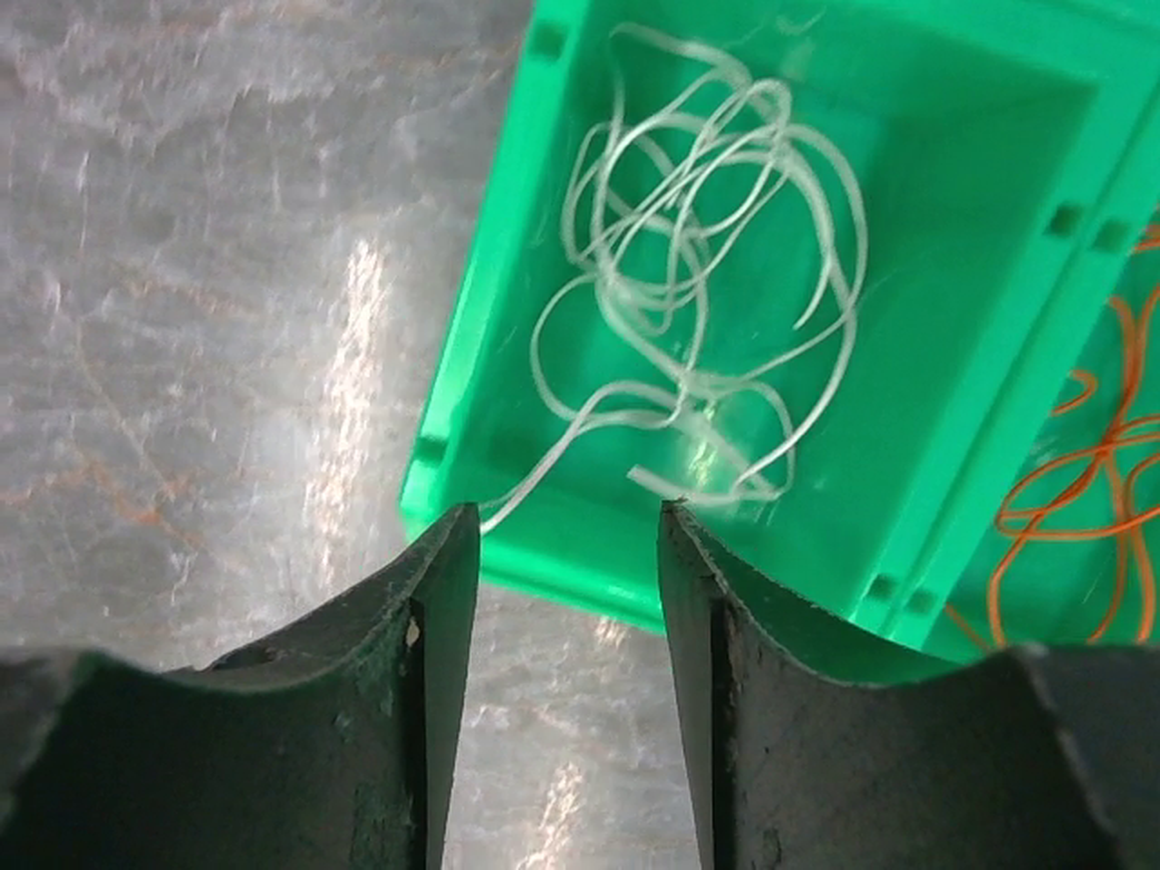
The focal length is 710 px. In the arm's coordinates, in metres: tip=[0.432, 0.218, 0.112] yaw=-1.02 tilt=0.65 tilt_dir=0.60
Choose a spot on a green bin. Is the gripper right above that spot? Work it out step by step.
Green bin: pixel (526, 417)
Spot straight below the gripper: (576, 427)
Error right in the image ~ -0.017 m
Error up in the image ~ 0.003 m
Image right, in the arm's axes = (cos(yaw), sin(yaw)) = (cos(-1.02), sin(-1.02)) = (0.523, -0.852)
Image up, in the arm's axes = (-sin(yaw), cos(yaw)) = (0.852, 0.523)
Move = error right * image right + error up * image up = -0.017 * (0.523, -0.852) + 0.003 * (0.852, 0.523) = (-0.006, 0.016) m
Target = tip + move = (0.432, 0.218) + (-0.006, 0.016) = (0.426, 0.234) m
Length of the move = sqrt((-0.006)**2 + 0.016**2) = 0.017 m
Lined up (within 0.02 m)? 0.017 < 0.02, so yes
